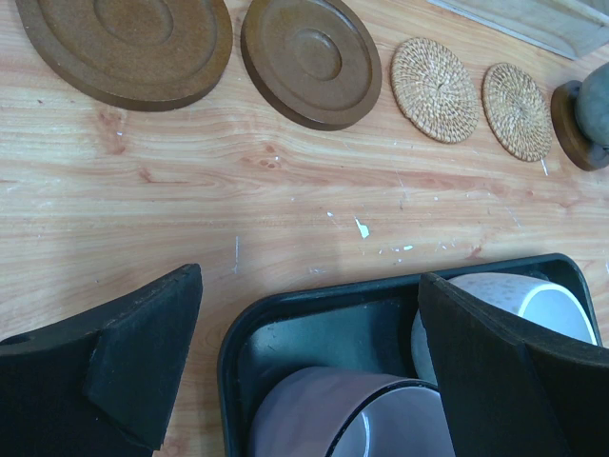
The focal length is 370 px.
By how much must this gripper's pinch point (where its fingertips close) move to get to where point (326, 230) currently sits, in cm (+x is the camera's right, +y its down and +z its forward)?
(1.2, -1.9, 10.0)

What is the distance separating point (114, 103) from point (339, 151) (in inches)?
5.66

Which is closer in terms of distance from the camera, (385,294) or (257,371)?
(257,371)

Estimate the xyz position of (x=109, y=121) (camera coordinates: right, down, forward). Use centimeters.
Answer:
(-10.8, -6.0, 19.9)

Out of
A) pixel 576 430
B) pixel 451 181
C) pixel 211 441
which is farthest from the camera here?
pixel 451 181

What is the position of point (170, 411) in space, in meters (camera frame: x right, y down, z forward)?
(-0.046, 0.059, 0.121)

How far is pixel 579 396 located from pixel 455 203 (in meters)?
0.270

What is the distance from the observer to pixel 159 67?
207mm

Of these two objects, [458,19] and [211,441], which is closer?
[211,441]

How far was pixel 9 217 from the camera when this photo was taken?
170 millimetres

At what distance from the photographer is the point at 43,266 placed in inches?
6.81

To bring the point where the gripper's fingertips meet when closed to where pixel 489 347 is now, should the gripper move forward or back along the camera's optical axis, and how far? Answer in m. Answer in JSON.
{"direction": "back", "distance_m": 0.061}

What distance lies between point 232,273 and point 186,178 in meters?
0.061

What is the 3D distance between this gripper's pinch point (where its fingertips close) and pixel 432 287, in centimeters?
4.8

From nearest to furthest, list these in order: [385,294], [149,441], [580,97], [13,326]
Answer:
[149,441], [13,326], [385,294], [580,97]

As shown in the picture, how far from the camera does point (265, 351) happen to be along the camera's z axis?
213mm

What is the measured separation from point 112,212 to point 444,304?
0.166m

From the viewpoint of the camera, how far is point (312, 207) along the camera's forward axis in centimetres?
24.7

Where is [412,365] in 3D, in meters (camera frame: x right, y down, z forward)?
(0.071, 0.093, 0.258)

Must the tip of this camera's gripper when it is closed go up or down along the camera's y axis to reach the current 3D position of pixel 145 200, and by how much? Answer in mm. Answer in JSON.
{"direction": "up", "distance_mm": 35}

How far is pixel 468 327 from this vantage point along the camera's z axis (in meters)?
0.100

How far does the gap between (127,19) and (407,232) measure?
0.227 meters

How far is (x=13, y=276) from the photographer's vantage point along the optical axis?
0.548 ft

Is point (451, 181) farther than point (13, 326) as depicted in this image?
Yes

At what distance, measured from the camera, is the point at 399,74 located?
0.301 meters

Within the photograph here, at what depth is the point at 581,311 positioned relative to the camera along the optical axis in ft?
0.722
